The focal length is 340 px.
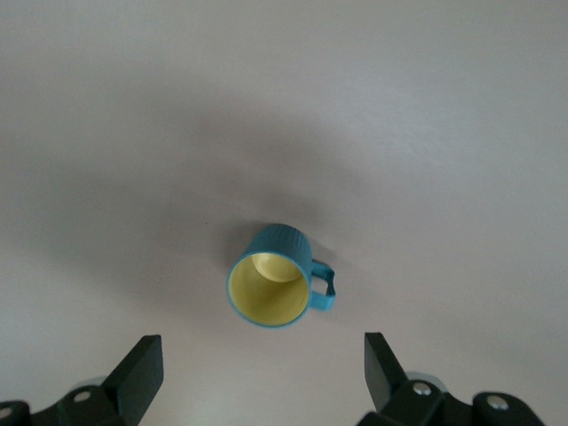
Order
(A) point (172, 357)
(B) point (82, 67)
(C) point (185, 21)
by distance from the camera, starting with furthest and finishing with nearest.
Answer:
1. (A) point (172, 357)
2. (B) point (82, 67)
3. (C) point (185, 21)

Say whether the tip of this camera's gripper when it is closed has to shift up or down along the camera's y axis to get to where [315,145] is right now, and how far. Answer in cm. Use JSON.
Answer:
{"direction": "up", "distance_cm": 13.6}

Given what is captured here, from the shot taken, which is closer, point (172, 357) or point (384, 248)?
point (384, 248)

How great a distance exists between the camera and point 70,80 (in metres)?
0.390

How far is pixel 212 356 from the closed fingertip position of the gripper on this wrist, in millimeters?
342

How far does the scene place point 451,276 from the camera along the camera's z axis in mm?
396

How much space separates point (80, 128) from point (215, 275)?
239mm

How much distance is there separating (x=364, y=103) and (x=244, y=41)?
0.141 metres

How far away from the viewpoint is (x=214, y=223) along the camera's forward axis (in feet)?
1.360

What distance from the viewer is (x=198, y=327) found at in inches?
17.94

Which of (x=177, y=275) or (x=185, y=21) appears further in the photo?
(x=177, y=275)

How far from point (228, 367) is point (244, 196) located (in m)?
0.242

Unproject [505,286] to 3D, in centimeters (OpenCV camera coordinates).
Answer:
(25.2, 8.3, 39.1)

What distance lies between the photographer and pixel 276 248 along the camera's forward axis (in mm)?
330

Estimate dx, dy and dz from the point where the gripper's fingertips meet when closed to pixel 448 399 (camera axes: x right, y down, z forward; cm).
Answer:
(6.1, -0.3, -5.9)

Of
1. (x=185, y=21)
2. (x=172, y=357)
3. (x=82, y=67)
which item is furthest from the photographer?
(x=172, y=357)

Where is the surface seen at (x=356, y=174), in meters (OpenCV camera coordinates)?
(0.077, -0.044, 0.379)

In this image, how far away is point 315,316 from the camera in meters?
0.431

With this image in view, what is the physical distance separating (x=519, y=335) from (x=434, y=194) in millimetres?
204

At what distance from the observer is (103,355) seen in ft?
1.601

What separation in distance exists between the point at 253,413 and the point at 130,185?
35.3 centimetres

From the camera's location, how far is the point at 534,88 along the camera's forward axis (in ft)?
1.101

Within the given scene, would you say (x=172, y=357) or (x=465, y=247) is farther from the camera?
(x=172, y=357)

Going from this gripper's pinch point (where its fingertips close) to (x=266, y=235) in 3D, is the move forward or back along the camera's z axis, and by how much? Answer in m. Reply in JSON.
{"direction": "forward", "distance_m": 0.209}

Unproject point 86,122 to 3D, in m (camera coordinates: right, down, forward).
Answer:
(-0.235, -0.109, 0.401)

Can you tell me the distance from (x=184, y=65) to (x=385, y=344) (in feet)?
1.156

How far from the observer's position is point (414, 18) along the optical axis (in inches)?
13.10
